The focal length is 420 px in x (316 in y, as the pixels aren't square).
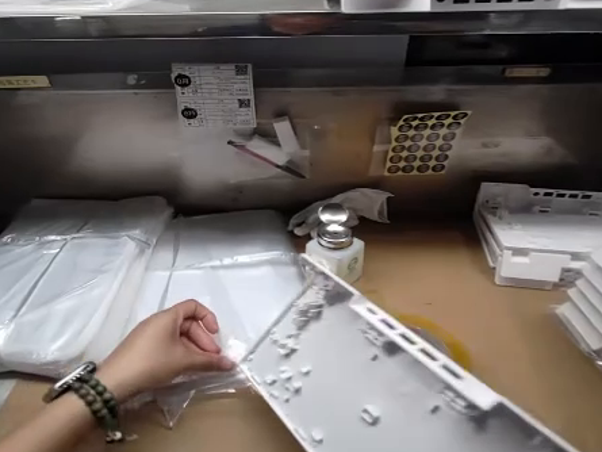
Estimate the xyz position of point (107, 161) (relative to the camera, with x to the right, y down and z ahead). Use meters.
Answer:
(-0.307, -0.137, 0.644)

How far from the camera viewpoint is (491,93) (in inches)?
20.44

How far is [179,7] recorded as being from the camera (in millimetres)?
388

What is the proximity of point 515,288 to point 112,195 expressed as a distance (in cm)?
58.7

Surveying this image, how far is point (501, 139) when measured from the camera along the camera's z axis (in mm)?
574

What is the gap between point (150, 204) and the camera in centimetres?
63.3

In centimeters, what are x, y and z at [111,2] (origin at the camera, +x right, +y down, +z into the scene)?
(-15.0, -23.3, 29.8)

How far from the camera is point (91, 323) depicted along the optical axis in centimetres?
44.5

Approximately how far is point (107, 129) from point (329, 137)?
0.401 meters

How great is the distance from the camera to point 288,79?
30.03 inches

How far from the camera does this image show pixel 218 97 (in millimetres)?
489

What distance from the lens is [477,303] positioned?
0.523 meters

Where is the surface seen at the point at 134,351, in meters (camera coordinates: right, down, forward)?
(-0.138, 0.134, 0.366)

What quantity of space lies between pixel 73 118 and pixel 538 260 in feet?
2.370

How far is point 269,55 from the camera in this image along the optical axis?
30.21 inches
